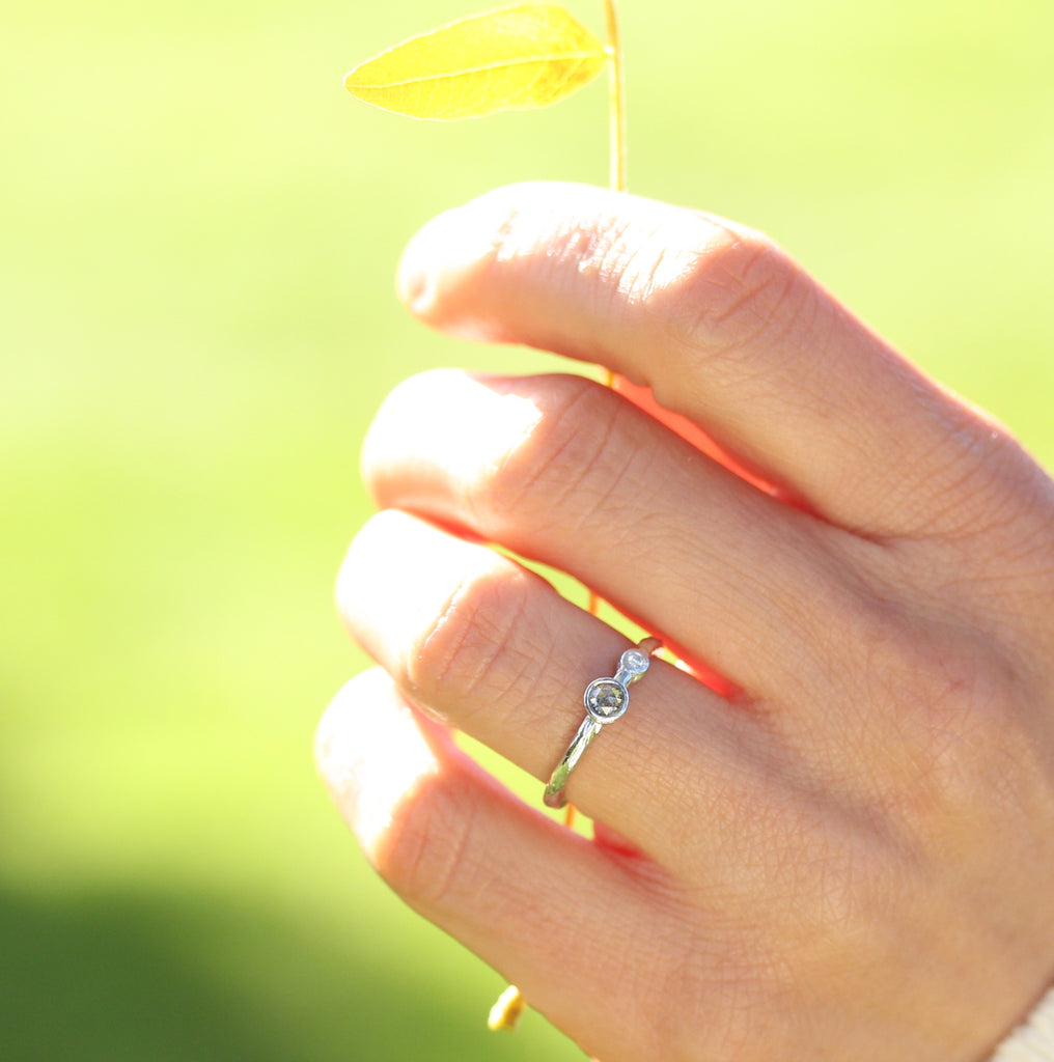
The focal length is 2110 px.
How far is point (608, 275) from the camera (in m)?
0.209
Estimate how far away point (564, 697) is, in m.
0.207
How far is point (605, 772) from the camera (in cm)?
20.7
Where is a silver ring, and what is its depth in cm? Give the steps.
Position in the image: (600, 713)
Opposite edges: (546, 804), (648, 638)
Size in pixels = √((648 − 546)² + (804 − 638)²) = 195 px
Actual size ≈ 1.9 cm
Distance from the camera = focal length × actual size / size in pixels = 2110 × 1.9 / 195 = 20.6 cm
